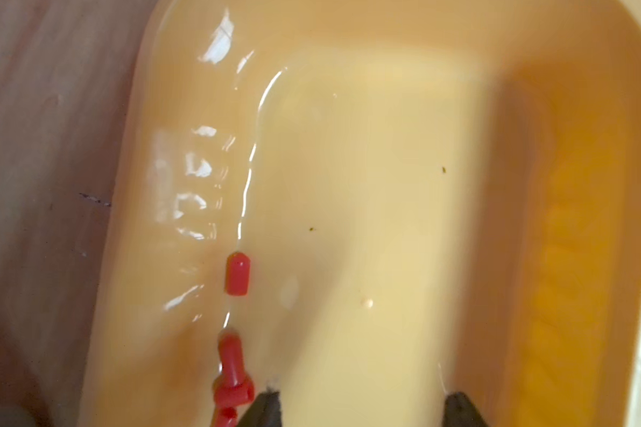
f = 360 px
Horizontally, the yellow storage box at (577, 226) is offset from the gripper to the right.
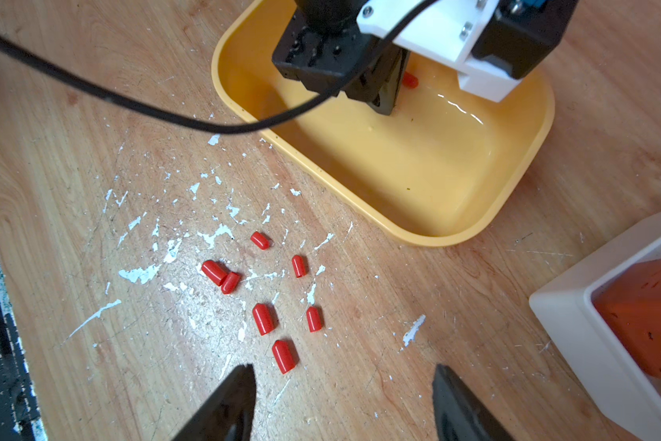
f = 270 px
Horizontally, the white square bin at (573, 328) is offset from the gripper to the right.
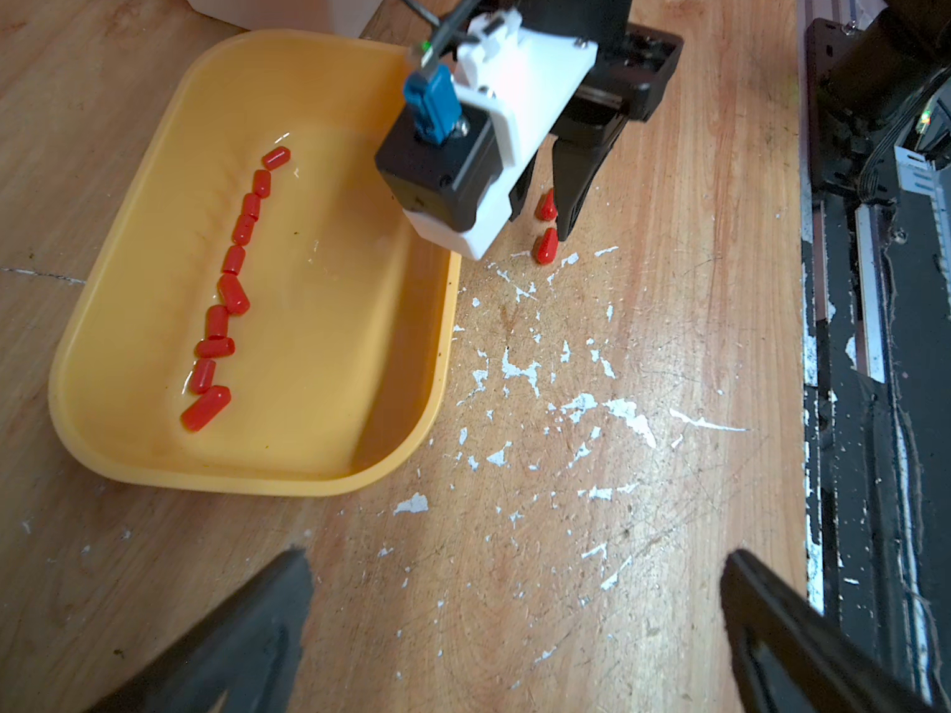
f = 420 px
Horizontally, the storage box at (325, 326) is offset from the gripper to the left.
